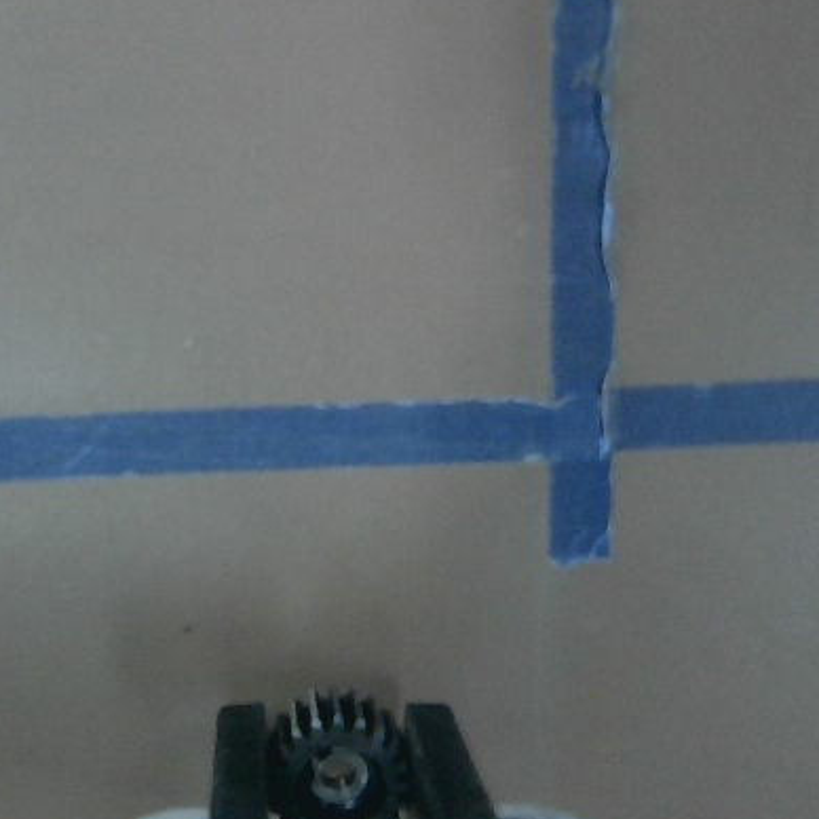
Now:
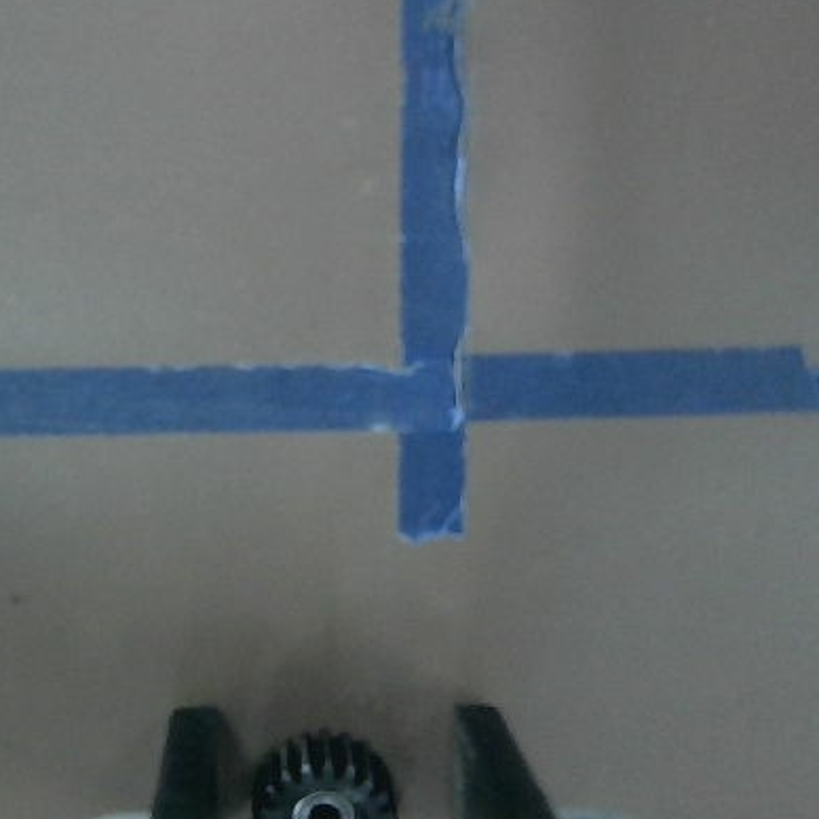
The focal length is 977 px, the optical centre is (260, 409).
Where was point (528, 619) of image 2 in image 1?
[670, 637]
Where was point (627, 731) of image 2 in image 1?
[763, 742]
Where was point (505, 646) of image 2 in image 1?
[649, 664]
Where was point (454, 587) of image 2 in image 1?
[601, 608]
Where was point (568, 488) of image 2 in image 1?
[708, 512]
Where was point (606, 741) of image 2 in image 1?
[744, 752]
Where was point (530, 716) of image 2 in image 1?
[672, 730]
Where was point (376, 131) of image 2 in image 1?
[530, 182]
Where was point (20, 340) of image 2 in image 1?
[195, 382]
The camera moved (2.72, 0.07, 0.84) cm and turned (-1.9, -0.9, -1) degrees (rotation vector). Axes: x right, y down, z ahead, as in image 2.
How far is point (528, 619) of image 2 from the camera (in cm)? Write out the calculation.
Match in image 1: (670, 637)
Lens distortion: small
With the camera's turn undone = (670, 637) rotated by (1.9, 0.9, 1) degrees = (681, 612)
Disparity in x = 681 − 528 = 153 px
Pixels from centre = 681 − 260 = 421 px
Depth = (focal length × move right − pixels from centre × move ahead) / disparity = (977 × 2.72 − 421 × 0.84) / 153 = (2657.44 − 353.64) / 153 = 2303.8 / 153 = 15.1 cm
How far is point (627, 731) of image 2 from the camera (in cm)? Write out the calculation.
Match in image 1: (763, 742)
Lens distortion: small
With the camera's turn undone = (763, 742) rotated by (1.9, 0.9, 1) degrees = (771, 718)
Disparity in x = 771 − 627 = 144 px
Pixels from centre = 771 − 260 = 511 px
Depth = (focal length × move right − pixels from centre × move ahead) / disparity = (977 × 2.72 − 511 × 0.84) / 144 = (2657.44 − 429.24) / 144 = 2228.2 / 144 = 15.5 cm
